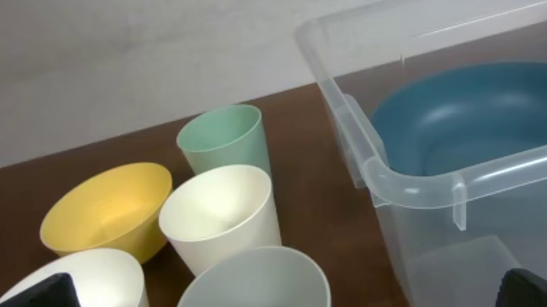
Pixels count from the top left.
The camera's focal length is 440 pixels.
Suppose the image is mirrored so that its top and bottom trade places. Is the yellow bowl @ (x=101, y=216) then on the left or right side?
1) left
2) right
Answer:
1
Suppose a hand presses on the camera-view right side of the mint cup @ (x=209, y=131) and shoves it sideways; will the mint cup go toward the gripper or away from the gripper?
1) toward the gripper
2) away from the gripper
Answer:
2
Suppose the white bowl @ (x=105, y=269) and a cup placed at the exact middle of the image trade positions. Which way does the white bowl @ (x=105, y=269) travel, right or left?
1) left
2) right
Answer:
2
